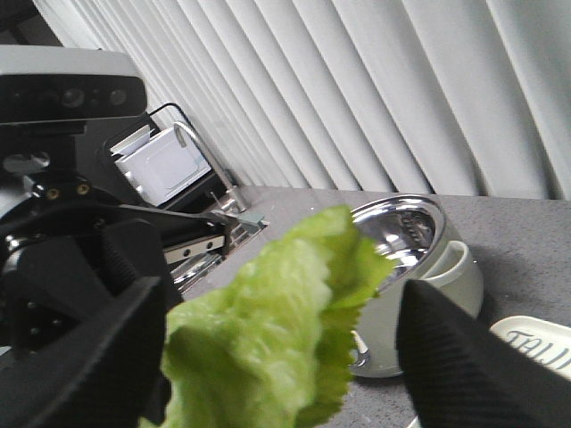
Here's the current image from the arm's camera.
depth reading for the point at <406, 100>:
824 millimetres
depth of the point at <417, 143>:
868 millimetres
the point at <138, 363> depth from viewpoint:
99 millimetres
estimated 3D distance, the point at <406, 100> to the point at <417, 143>:
92 millimetres
the point at <210, 247> ↔ the point at <138, 363> distance:
157 millimetres
the point at <256, 40> ↔ the point at <531, 348> distance:
891 millimetres
camera range to the point at <305, 214>:
1227 millimetres
the point at <210, 247> vs the point at <531, 348> nearer:
The point at <210, 247>
